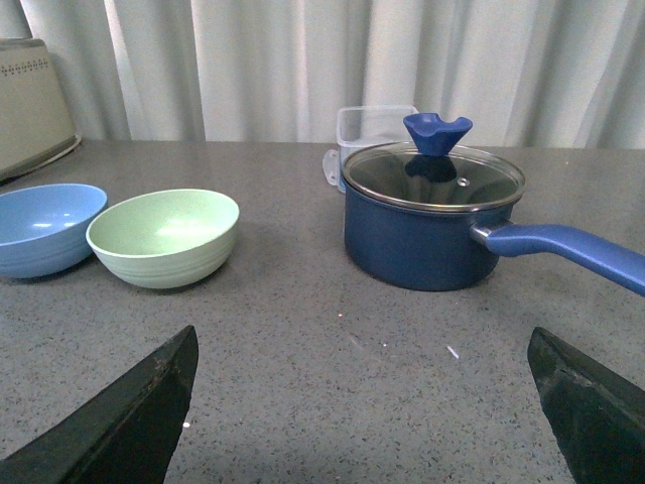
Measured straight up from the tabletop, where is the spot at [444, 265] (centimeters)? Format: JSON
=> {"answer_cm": 3.2}
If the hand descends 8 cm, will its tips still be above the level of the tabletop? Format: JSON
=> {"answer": true}
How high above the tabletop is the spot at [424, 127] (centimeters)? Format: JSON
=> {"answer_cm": 13.1}
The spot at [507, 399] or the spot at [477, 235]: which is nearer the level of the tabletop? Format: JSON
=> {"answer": "spot at [507, 399]"}
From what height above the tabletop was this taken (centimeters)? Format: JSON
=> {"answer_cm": 22.5}
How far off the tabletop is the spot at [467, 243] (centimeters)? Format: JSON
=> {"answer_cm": 5.5}
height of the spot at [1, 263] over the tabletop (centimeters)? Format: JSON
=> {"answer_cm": 3.7}
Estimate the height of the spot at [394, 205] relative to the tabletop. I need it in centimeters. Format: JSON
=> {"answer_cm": 8.5}
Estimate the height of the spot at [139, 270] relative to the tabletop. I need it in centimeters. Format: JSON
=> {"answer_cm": 4.1}
